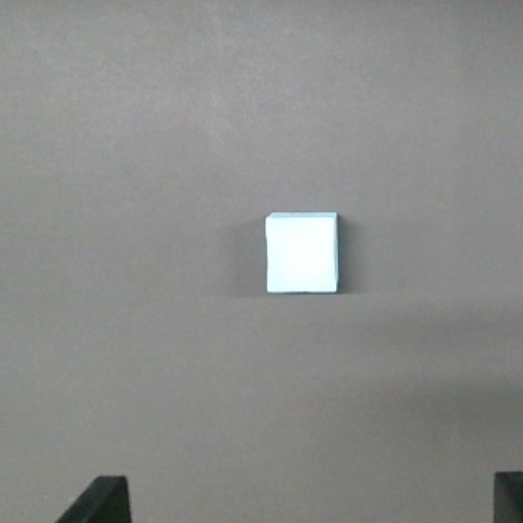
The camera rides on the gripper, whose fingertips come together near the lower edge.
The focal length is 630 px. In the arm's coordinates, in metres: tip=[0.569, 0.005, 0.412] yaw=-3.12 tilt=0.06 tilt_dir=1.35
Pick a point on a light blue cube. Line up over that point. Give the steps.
Light blue cube: pixel (301, 238)
Spot straight below the gripper: (349, 280)
Error right in the picture ≈ -0.038 m
Error up in the picture ≈ 0.043 m
Picture right, in the arm's axes = (cos(yaw), sin(yaw)) = (cos(-3.12), sin(-3.12)) = (-1.000, -0.022)
Picture up, in the arm's axes = (-sin(yaw), cos(yaw)) = (0.022, -1.000)
Move = error right × picture right + error up × picture up = -0.038 × (-1.000, -0.022) + 0.043 × (0.022, -1.000) = (0.039, -0.042) m
Goal = tip + move = (0.569, 0.005) + (0.039, -0.042) = (0.608, -0.037) m
Distance to move = √(0.039² + (-0.042)²) = 0.057 m
Lined up already (within 0.02 m)? 0.057 ≥ 0.02, so no
